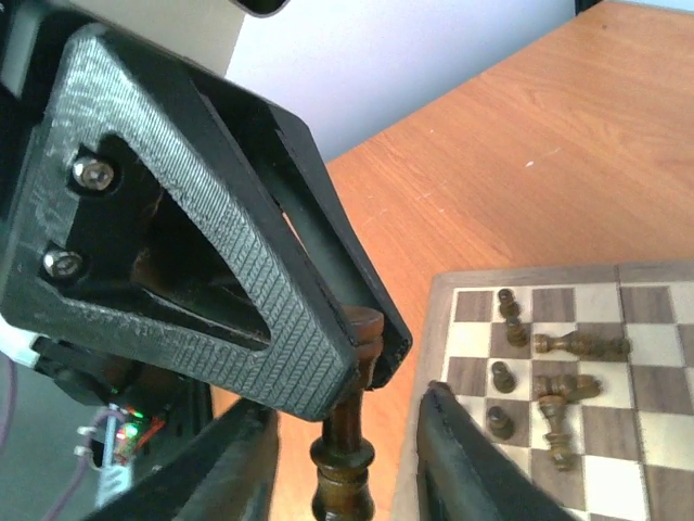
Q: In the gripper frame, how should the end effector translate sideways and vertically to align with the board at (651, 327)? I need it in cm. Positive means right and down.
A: (20.0, 9.8)
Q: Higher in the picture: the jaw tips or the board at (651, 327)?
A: the board at (651, 327)
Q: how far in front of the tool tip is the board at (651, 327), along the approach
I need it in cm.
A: 16.1
